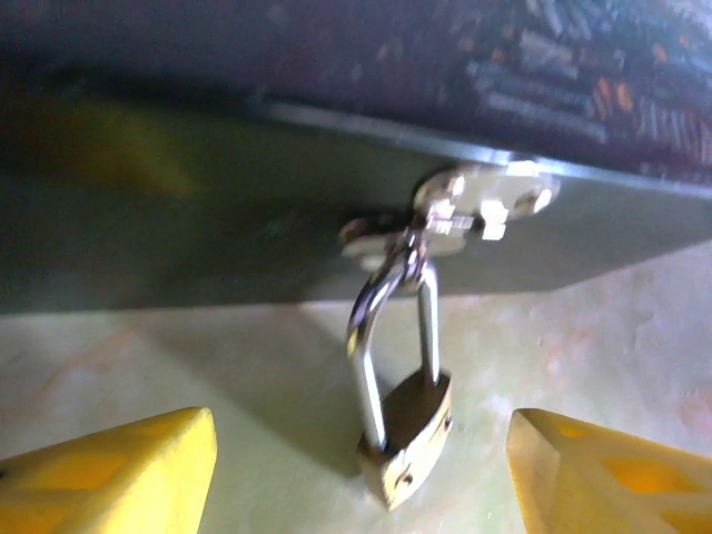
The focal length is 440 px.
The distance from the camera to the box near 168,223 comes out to 59 mm.
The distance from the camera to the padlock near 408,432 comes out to 101 mm.
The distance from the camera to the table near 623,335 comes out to 190 mm.
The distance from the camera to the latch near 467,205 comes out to 61 mm.
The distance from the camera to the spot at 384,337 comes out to 134 mm.
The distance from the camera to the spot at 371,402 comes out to 87 mm.
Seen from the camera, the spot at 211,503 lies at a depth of 100 mm.
